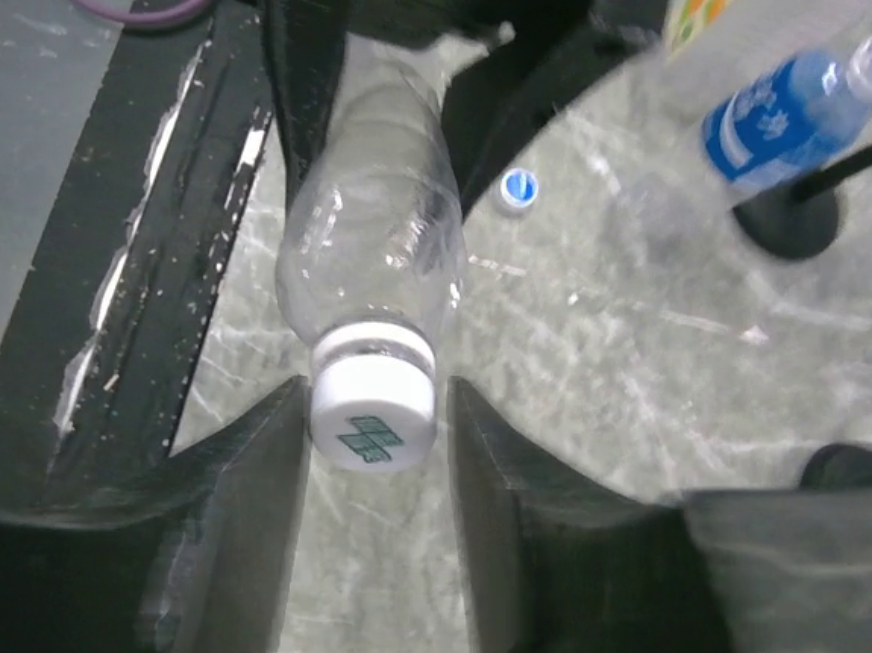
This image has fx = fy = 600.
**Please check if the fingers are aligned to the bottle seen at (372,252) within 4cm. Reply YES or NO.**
YES

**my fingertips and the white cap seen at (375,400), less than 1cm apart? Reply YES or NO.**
NO

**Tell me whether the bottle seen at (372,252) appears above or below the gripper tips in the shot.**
above

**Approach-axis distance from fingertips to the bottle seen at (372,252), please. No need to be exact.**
about 1in

